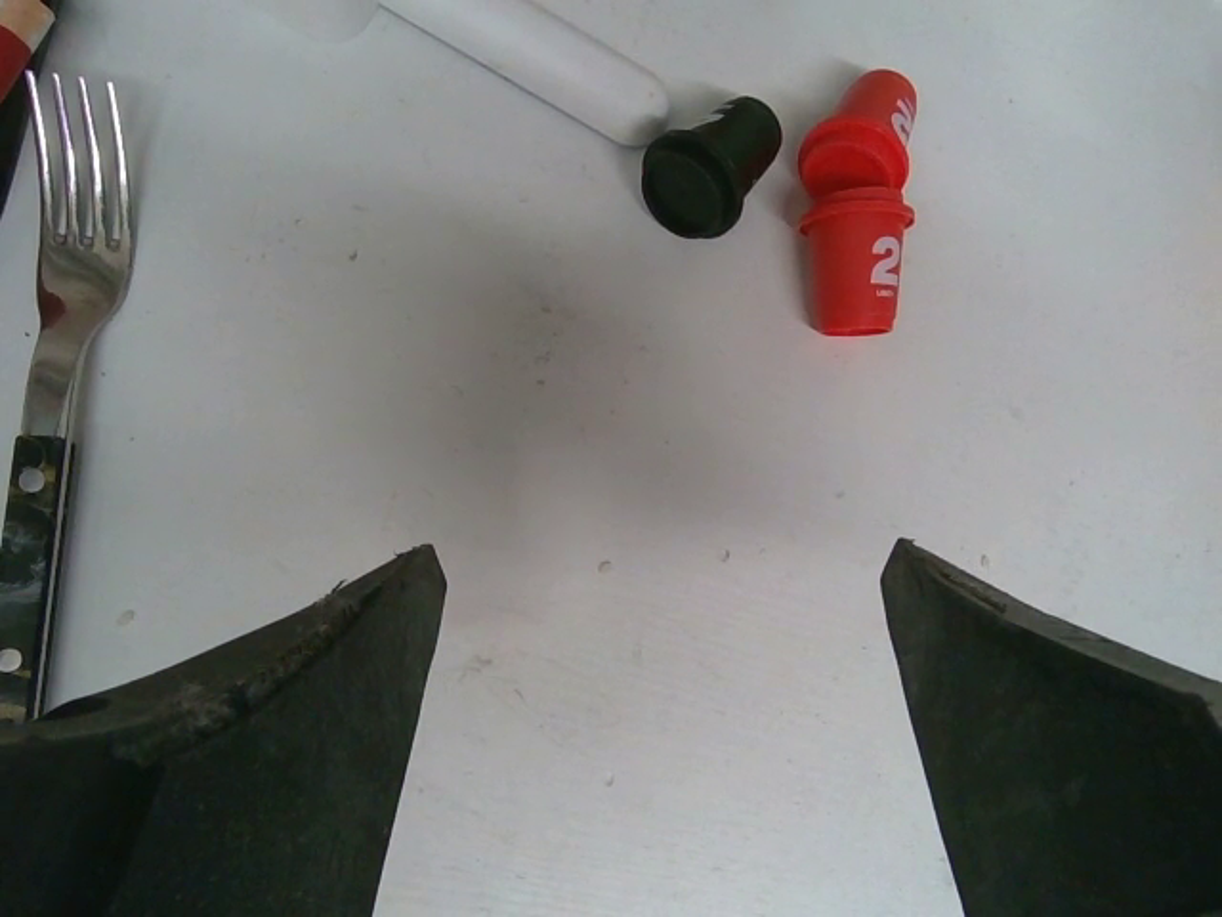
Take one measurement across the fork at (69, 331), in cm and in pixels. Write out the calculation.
True size ≈ 14.6 cm
Opposite edges: (56, 599), (83, 78)
Size in pixels = √((83 - 56)² + (599 - 78)²) = 522 px
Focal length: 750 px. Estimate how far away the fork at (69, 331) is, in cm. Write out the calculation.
Depth = focal length × true size / size in pixels = 750 × 14.6 / 522 = 21.0 cm
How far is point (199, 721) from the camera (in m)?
0.068
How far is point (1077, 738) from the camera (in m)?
0.079
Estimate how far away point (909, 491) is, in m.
0.257
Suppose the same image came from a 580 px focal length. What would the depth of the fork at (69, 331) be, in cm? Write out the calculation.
Depth = focal length × true size / size in pixels = 580 × 14.6 / 522 = 16.2 cm
